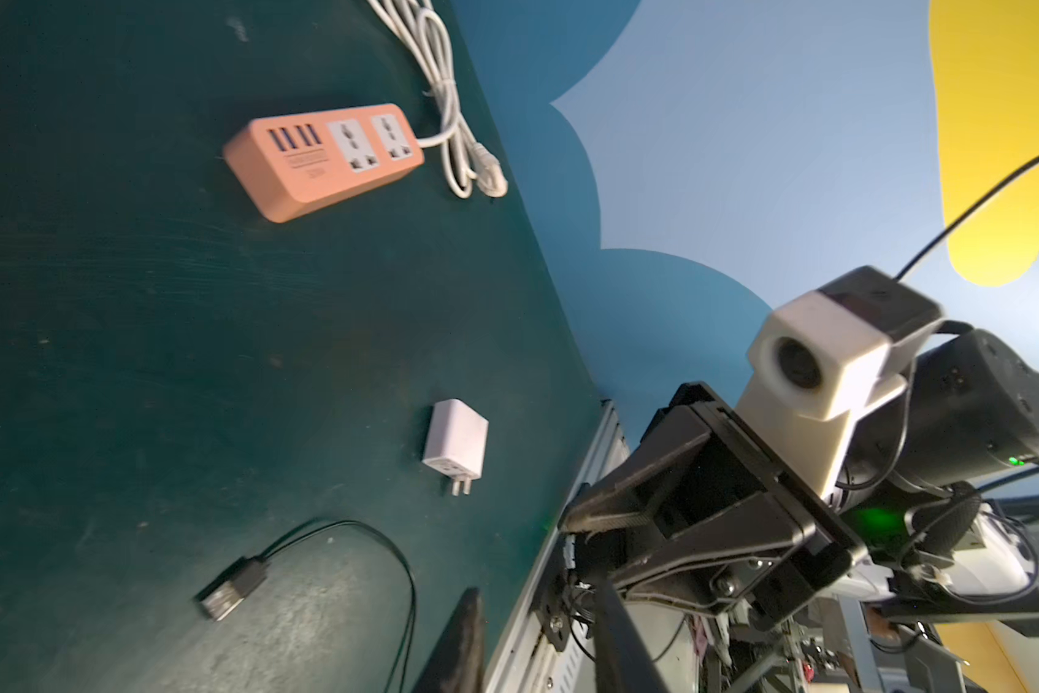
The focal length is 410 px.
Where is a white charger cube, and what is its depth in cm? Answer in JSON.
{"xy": [457, 444], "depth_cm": 33.4}
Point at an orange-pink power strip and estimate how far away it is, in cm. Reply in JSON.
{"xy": [322, 156], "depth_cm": 27.2}
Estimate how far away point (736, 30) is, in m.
0.482
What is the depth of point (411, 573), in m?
0.301
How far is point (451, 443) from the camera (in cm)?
33.0
